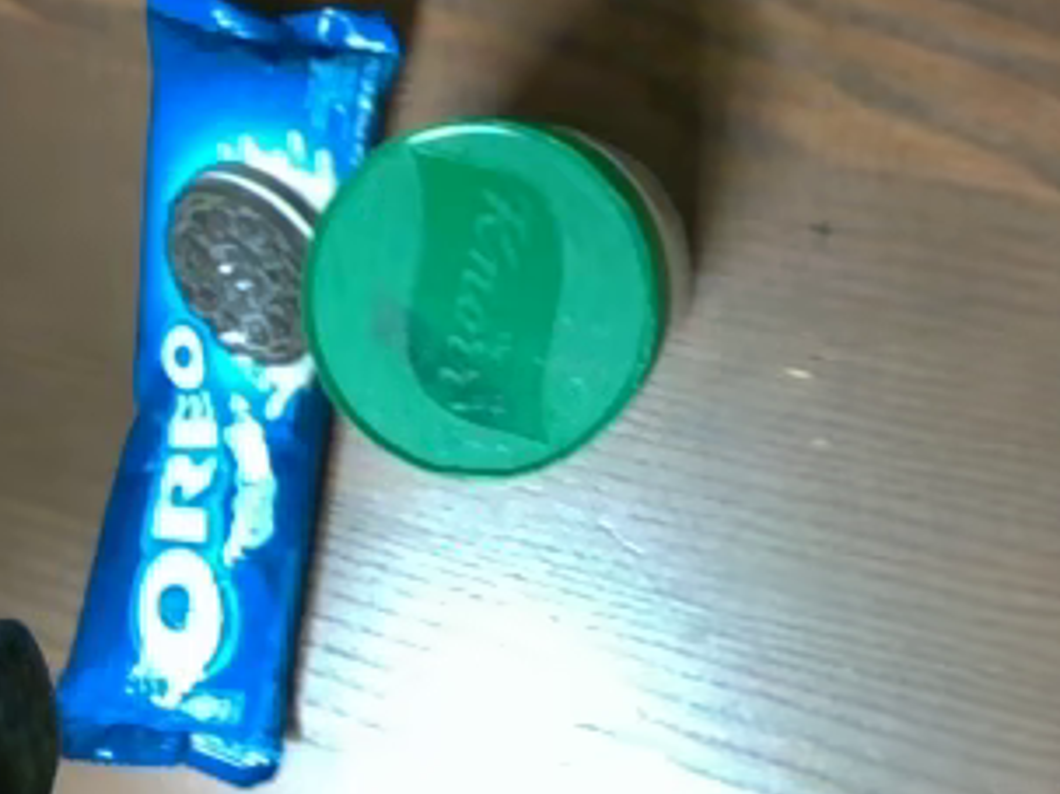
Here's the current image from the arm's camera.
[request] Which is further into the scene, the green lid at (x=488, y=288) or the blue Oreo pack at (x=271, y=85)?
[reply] blue Oreo pack
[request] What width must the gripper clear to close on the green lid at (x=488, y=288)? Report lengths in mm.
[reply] 65
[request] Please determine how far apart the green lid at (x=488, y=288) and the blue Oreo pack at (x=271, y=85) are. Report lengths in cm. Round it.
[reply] 10
